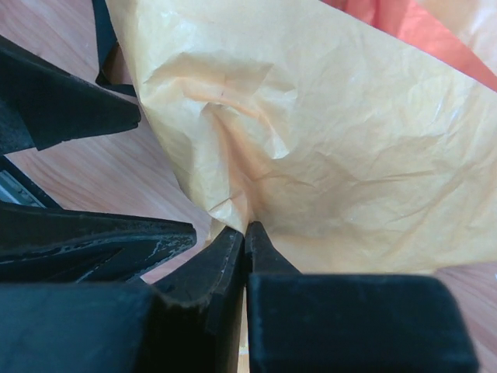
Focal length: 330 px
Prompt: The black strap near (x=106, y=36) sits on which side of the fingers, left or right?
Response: Left.

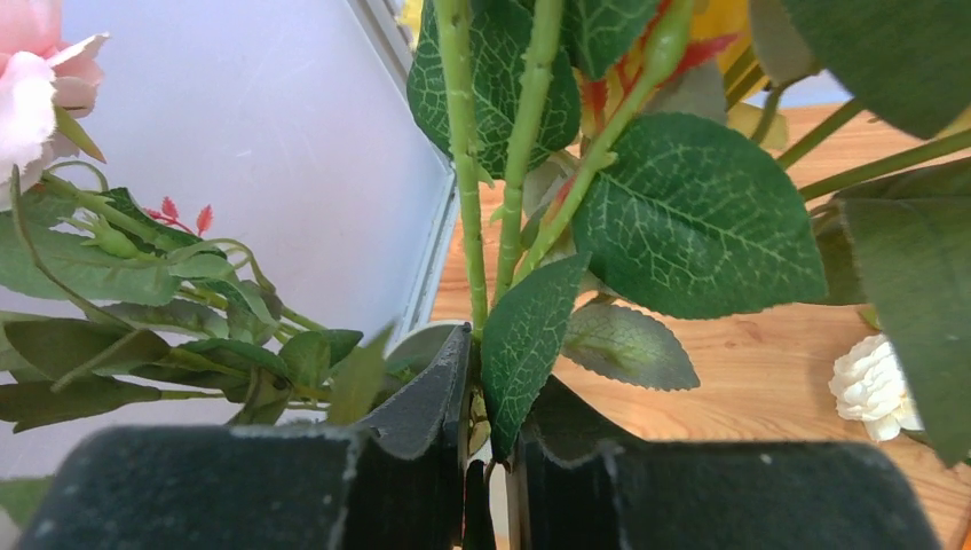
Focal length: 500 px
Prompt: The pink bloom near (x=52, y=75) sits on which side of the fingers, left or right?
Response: Left.

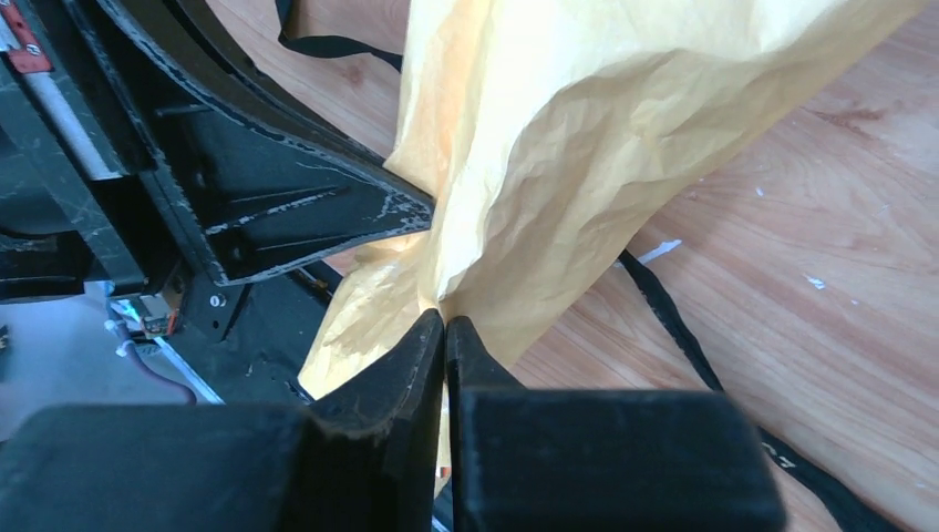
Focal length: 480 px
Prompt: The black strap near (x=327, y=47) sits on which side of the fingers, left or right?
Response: Left.

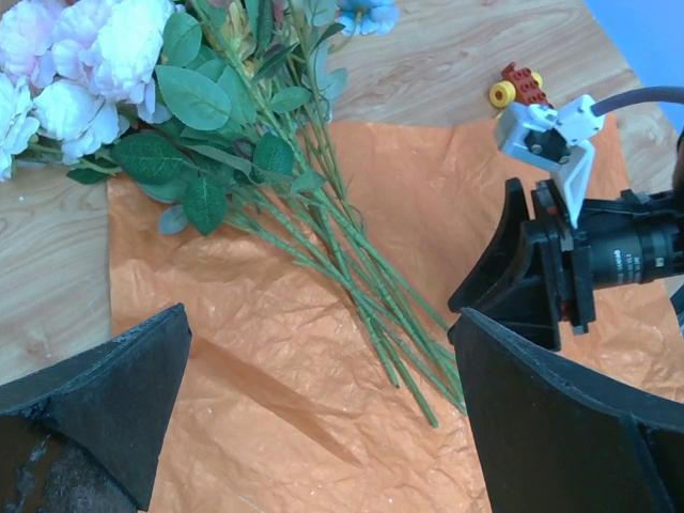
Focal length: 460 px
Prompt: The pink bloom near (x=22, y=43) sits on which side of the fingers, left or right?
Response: Left.

